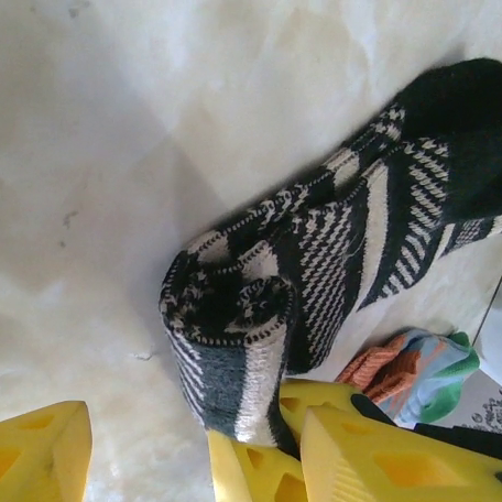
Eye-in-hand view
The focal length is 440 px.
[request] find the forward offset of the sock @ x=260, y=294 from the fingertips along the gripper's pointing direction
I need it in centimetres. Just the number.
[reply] 2.4
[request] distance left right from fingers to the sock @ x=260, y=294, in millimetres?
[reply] 15 right
